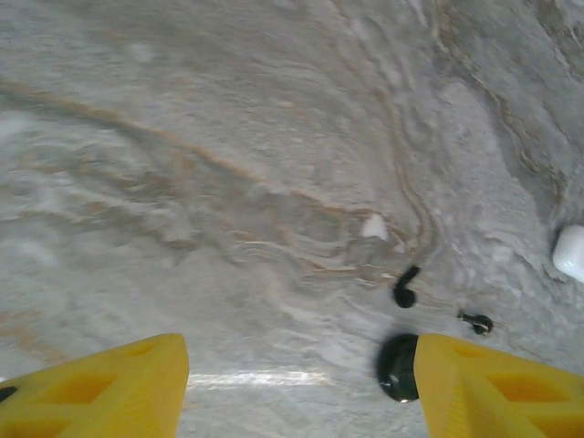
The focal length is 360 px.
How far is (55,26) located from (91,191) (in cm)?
8.1

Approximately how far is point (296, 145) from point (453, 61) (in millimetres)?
144

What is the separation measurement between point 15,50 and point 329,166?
0.175 m

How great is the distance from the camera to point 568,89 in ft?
1.039

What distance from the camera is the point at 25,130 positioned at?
17.3 cm

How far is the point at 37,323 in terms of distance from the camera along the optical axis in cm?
18.2

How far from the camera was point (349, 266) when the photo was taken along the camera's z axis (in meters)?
0.248

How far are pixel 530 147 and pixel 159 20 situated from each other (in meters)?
0.302

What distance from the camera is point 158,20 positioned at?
19.0 cm

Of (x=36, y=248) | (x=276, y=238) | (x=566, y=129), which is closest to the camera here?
(x=36, y=248)

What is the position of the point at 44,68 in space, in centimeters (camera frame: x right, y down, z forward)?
(-12.4, -7.4, 17.3)

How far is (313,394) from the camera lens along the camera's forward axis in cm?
24.7

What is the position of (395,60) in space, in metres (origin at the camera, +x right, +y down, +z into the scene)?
(0.069, -0.110, 0.247)

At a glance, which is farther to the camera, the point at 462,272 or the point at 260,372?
the point at 462,272

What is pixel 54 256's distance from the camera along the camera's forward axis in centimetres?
18.2

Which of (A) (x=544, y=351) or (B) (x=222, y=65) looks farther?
(A) (x=544, y=351)

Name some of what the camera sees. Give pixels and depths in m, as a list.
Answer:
- case [398, 367]: 0.250 m

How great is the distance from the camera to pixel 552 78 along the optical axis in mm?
308
